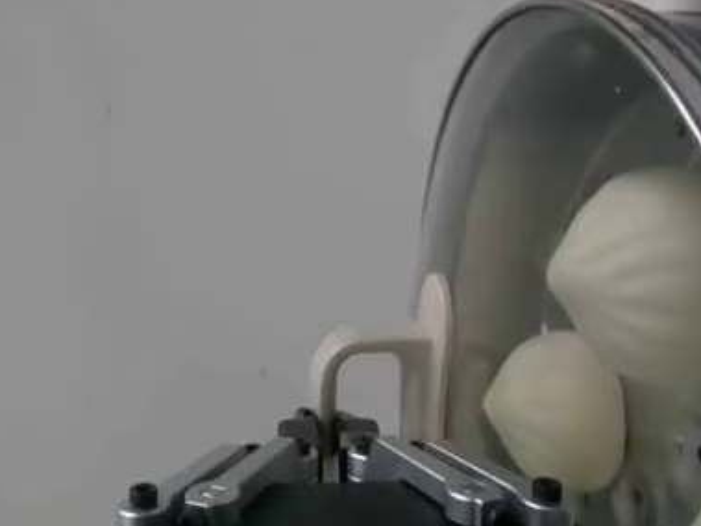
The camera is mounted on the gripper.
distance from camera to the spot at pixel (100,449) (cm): 49.1
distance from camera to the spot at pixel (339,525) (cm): 14.7
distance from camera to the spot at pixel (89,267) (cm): 49.0
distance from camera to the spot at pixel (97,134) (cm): 49.1
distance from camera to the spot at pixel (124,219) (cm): 49.3
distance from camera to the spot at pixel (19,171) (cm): 48.3
